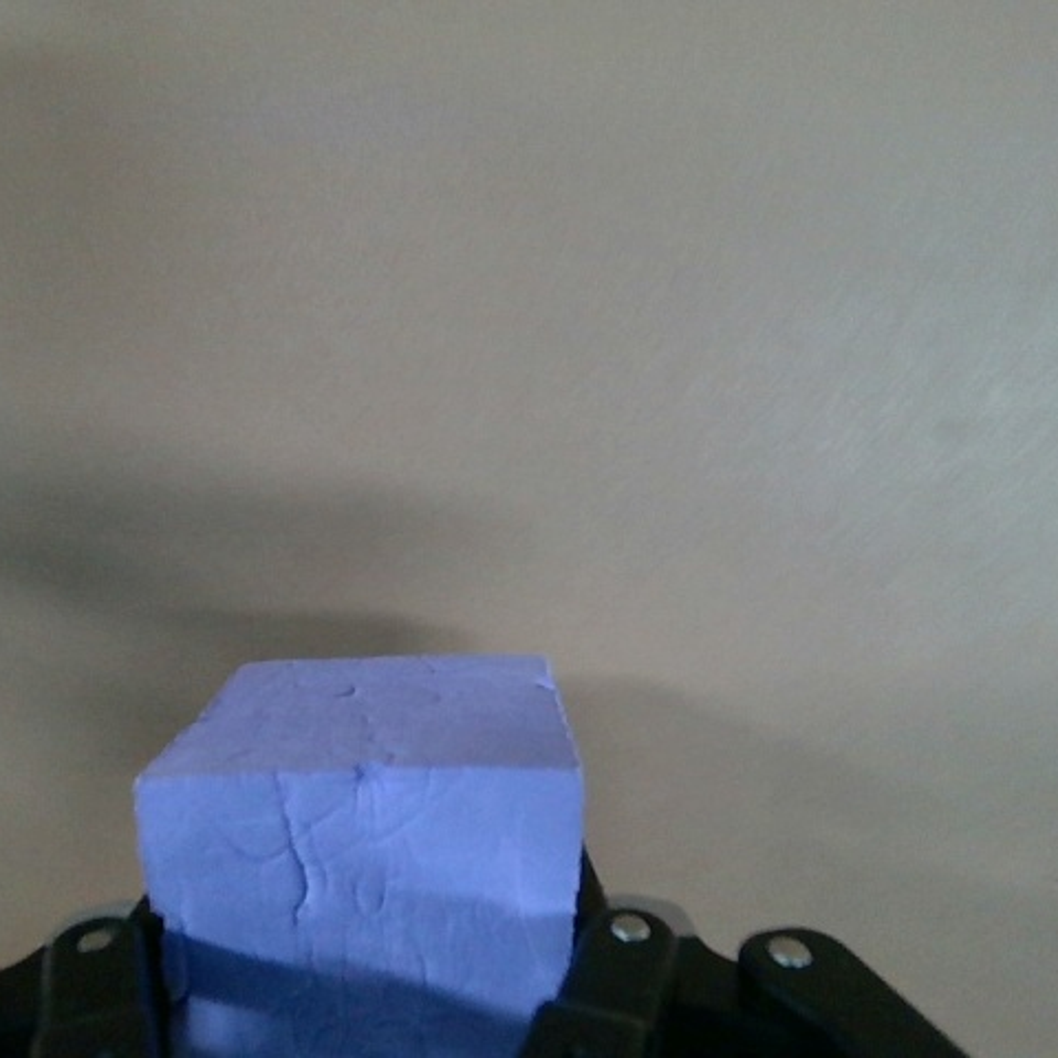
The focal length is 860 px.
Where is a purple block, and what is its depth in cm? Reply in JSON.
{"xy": [362, 825], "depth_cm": 11.8}
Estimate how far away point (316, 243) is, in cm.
22.1
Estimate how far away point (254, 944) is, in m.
0.121
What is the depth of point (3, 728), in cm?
24.5
